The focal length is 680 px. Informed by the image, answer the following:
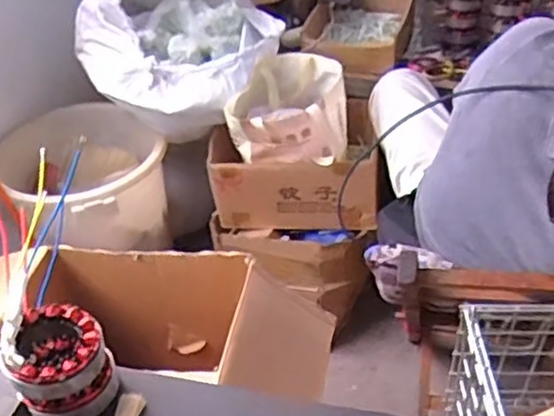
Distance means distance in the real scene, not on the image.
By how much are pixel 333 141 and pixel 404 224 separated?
0.304 metres

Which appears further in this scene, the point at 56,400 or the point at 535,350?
the point at 535,350

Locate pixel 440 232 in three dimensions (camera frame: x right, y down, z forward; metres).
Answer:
(0.245, 0.040, 1.023)

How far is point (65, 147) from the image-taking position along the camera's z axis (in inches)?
68.07

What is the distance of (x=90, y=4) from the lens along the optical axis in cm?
155.8

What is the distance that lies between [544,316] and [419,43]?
88.4 centimetres

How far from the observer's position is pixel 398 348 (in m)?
1.577

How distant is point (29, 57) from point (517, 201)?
129.5 cm

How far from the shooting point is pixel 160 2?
4.993 feet

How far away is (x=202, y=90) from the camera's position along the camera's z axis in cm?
141.3

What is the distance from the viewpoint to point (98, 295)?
1273 millimetres

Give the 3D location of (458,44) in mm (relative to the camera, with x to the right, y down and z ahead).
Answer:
(413, -366, 1601)

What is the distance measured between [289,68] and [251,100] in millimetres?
106

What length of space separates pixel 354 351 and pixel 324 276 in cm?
21.3

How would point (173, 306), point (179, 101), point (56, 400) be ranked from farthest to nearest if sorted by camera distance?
point (179, 101) > point (173, 306) > point (56, 400)

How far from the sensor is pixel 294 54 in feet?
4.830

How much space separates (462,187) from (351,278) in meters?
0.636

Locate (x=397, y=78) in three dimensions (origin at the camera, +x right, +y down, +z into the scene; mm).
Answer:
(240, -253, 1394)

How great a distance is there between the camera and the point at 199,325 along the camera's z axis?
1309mm

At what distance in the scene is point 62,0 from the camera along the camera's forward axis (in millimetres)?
1736

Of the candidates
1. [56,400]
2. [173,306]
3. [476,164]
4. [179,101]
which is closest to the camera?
[56,400]

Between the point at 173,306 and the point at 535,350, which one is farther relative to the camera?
the point at 173,306
